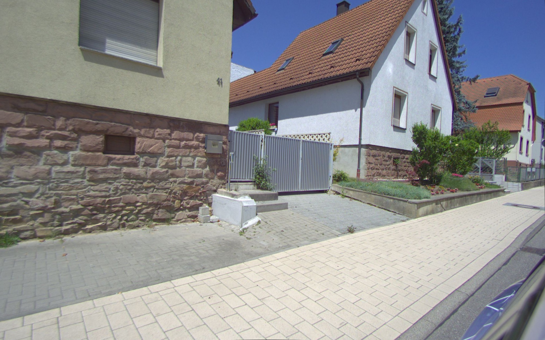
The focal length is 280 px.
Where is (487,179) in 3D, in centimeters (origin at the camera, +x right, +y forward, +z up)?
(1079, 1392, -59)

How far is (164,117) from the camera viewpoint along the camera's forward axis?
17.6 feet

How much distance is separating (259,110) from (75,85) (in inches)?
439

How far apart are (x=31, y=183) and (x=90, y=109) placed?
136 cm

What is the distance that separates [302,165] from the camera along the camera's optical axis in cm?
800

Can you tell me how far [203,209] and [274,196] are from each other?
162 cm

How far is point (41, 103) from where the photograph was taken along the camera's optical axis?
13.8ft

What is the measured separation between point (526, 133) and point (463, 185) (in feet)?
91.8

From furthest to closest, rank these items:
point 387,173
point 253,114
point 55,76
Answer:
point 253,114, point 387,173, point 55,76

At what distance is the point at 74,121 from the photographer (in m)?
4.46

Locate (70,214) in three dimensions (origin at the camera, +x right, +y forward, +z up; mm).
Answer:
(-3180, 4511, -729)

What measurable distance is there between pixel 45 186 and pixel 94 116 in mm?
1267

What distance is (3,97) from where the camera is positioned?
12.9 feet

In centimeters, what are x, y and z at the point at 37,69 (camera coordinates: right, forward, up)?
(-339, 412, 137)

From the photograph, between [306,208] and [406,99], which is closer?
[306,208]

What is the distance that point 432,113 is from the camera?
13.4 m

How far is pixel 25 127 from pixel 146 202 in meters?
2.07

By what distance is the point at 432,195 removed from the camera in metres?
8.12

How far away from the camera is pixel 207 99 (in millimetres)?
5889

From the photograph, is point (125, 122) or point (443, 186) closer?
point (125, 122)

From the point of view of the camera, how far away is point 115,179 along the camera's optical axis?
4891 millimetres

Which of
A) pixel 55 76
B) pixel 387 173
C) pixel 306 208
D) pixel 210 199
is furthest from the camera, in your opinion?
pixel 387 173

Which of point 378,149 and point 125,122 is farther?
point 378,149
